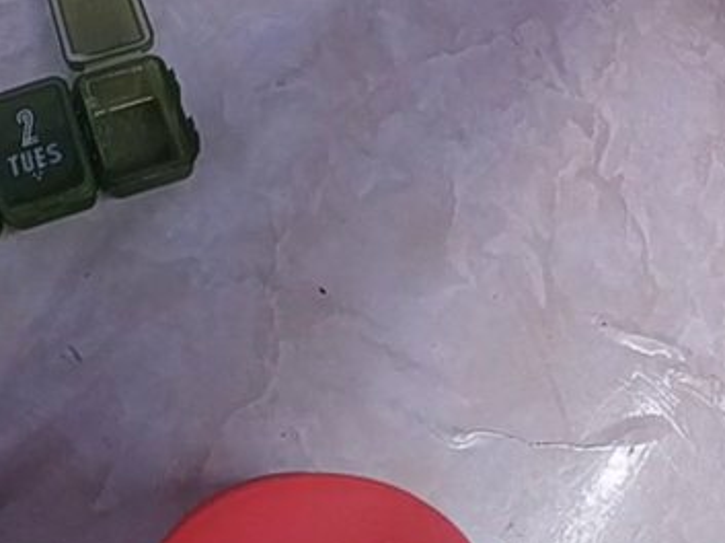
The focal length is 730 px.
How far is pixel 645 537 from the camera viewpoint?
208mm

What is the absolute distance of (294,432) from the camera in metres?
0.198

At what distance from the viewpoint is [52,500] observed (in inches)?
6.98

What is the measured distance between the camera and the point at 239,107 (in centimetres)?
22.6

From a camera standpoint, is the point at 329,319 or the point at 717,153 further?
the point at 717,153

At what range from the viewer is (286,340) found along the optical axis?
0.205 m

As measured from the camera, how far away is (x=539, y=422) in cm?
21.3

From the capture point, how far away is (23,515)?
0.571 ft

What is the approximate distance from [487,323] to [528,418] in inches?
1.23

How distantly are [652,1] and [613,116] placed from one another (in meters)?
0.072

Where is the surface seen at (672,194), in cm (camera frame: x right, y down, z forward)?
(11.5, -2.7, 25.1)

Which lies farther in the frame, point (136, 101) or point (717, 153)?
point (717, 153)

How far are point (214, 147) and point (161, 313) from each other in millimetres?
56

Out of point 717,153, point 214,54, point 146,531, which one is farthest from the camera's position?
point 717,153

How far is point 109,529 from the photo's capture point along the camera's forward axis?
179 millimetres

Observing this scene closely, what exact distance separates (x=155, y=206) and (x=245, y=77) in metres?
0.054

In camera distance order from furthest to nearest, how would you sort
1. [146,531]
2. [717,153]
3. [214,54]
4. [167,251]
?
[717,153]
[214,54]
[167,251]
[146,531]

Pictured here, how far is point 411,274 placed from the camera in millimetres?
220

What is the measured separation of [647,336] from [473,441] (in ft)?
0.236

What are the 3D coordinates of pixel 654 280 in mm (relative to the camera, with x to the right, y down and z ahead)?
(101, 4, 237)

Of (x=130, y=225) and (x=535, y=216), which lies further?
(x=535, y=216)

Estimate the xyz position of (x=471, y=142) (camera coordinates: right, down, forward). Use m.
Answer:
(0.037, -0.042, 0.239)

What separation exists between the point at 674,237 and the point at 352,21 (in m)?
0.138
